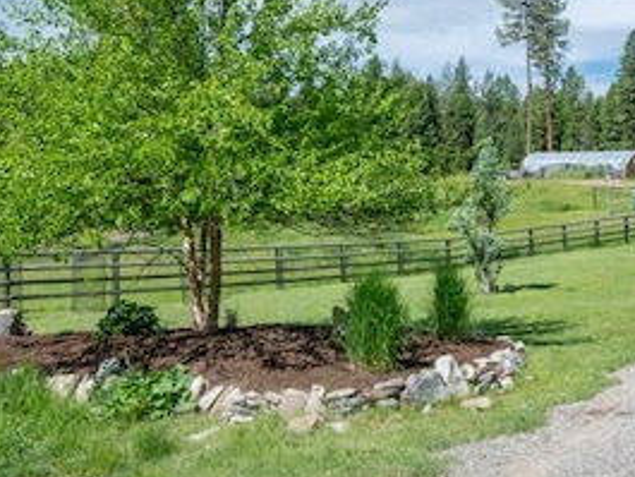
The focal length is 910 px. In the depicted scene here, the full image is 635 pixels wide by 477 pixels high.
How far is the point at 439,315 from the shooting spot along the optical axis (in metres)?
11.8

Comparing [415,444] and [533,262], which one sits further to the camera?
[533,262]

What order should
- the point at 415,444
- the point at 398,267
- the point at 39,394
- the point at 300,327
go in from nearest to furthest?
the point at 415,444, the point at 39,394, the point at 300,327, the point at 398,267

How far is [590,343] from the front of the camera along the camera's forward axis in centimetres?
1263

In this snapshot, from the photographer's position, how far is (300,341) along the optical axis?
37.7 ft

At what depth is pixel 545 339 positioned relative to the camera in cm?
1326

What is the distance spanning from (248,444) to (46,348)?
491 cm

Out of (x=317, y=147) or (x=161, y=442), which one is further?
(x=317, y=147)

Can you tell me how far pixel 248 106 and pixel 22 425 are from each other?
12.4 feet

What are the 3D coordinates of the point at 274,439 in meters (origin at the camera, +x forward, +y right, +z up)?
(8.43, -0.37, -1.81)

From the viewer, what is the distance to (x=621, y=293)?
18.5 meters

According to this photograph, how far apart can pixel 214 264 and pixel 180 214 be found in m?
1.74

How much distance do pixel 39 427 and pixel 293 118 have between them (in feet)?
14.8

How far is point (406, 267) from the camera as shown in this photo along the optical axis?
2824cm

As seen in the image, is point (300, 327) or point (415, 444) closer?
point (415, 444)

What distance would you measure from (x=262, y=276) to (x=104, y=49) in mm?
17216

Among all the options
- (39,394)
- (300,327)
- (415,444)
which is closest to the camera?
(415,444)

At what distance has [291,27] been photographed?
36.1 ft

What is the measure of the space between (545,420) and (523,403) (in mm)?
706

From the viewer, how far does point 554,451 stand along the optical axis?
7.61 m

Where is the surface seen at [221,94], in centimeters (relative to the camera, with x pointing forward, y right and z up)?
(953, -97, 150)

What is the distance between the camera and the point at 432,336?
1205 centimetres

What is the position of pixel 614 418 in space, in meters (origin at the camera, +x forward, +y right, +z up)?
(8.57, 2.84, -1.71)
